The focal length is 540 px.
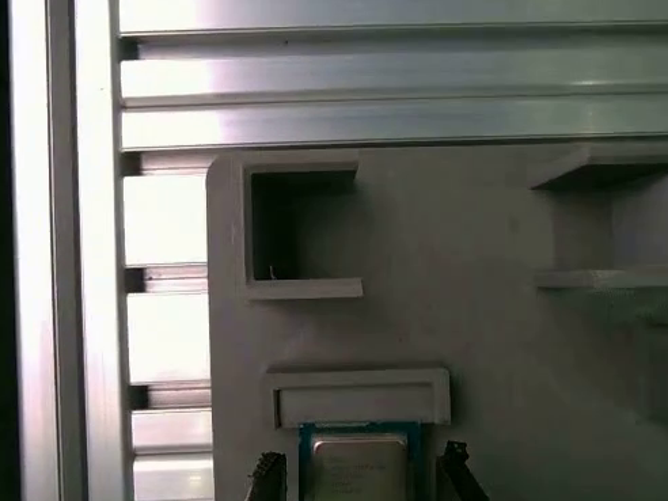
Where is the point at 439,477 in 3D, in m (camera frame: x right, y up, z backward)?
(0.028, -0.061, -0.143)

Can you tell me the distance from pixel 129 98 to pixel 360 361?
0.120m

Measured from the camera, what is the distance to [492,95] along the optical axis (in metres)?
0.191

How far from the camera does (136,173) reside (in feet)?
0.616

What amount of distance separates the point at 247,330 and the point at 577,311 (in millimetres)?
110

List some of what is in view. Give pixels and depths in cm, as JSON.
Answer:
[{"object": "cpu", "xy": [359, 485], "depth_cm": 16.1}]

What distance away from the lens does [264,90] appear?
0.615 ft

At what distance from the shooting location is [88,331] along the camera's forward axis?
0.182 meters

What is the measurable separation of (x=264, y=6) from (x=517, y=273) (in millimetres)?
127

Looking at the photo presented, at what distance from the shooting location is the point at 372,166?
181 mm

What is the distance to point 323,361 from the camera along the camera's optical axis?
17.7 cm

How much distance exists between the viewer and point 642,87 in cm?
19.2

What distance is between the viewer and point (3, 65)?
1.042m

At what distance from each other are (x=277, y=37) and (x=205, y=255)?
0.264 feet

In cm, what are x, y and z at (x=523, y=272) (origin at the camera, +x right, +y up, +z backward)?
(6.3, -0.7, -18.0)
